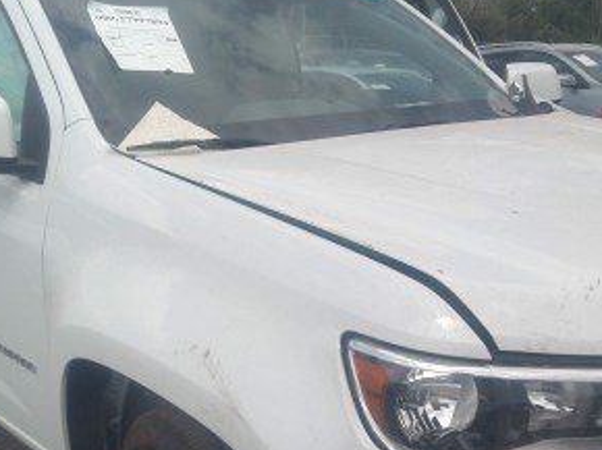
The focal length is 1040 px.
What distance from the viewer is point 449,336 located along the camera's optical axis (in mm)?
1700

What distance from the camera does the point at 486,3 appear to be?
41339 mm

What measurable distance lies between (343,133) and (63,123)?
0.74 metres

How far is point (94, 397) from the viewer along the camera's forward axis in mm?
2639

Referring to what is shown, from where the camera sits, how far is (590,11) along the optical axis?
42.1 meters

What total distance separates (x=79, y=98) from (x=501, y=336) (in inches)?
54.2

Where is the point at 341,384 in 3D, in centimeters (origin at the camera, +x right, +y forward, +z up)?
(7, 178, -28)

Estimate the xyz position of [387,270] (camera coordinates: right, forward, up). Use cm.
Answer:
(15, 181, -8)

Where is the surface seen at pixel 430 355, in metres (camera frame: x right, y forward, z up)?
(0.22, 1.72, -0.22)

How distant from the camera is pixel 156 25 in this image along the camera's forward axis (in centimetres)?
291

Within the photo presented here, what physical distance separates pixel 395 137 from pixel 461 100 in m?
0.59

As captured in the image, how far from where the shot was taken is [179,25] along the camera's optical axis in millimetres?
2964

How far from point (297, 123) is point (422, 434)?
4.30ft

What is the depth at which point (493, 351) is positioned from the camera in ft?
5.61

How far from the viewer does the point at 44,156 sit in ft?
8.71

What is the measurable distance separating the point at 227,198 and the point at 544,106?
1.74 meters

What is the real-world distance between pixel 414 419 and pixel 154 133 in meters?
1.17

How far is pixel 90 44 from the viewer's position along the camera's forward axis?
278cm
